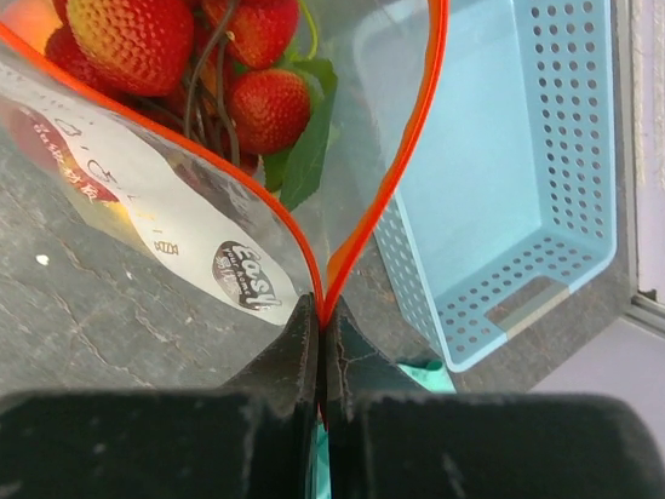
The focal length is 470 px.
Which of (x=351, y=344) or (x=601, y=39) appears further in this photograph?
(x=601, y=39)

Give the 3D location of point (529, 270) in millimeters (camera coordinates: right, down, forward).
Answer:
(198, 21, 474)

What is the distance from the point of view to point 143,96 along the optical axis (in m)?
0.161

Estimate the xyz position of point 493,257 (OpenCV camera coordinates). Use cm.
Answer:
(17.0, 0.8, 50.0)

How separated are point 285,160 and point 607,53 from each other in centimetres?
30.3

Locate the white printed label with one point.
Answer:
(149,210)

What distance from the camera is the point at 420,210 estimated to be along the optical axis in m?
0.433

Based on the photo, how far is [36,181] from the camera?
0.292m

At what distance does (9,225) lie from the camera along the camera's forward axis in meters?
0.293

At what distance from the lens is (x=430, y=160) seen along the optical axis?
0.419 metres

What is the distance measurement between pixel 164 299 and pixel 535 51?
37.2 centimetres

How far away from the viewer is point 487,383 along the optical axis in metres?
0.576

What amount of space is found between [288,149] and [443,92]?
25.5cm

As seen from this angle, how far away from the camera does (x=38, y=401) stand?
3.4 centimetres

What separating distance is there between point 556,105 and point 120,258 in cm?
38.5

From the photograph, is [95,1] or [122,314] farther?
[122,314]

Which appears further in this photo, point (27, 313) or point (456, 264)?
point (456, 264)

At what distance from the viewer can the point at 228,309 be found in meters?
0.383
